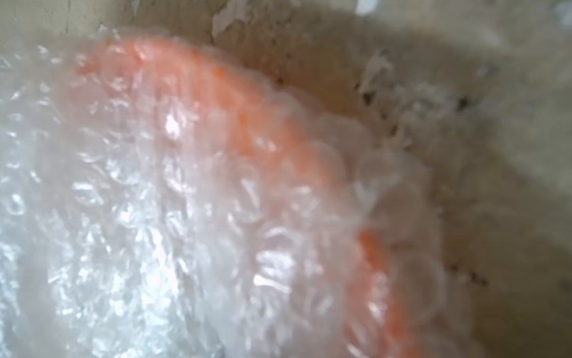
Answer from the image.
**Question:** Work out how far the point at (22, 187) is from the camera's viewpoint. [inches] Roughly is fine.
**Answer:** 3 in

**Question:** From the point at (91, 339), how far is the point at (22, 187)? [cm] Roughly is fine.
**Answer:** 5 cm

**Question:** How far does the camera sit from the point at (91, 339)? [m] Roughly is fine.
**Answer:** 0.09 m

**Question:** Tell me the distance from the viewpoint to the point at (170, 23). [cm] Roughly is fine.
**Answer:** 9 cm

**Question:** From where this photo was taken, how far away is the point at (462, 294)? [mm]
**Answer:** 67 mm

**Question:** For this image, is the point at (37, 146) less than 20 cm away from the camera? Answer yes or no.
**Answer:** yes

